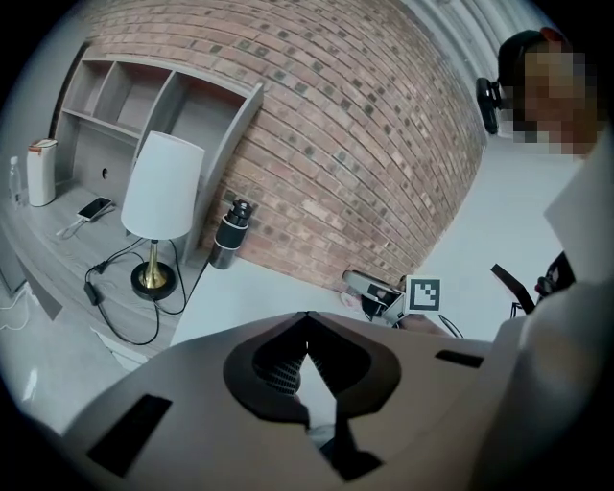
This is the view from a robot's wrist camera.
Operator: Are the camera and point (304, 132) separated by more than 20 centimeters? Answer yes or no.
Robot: Yes.
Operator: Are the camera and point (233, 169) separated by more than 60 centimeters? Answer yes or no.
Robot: No.
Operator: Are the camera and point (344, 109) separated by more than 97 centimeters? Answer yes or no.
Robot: No.
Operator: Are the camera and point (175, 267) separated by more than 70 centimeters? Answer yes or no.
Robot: No.
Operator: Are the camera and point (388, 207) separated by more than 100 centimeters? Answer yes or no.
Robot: No.
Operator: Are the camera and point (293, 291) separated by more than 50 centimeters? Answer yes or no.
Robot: Yes.
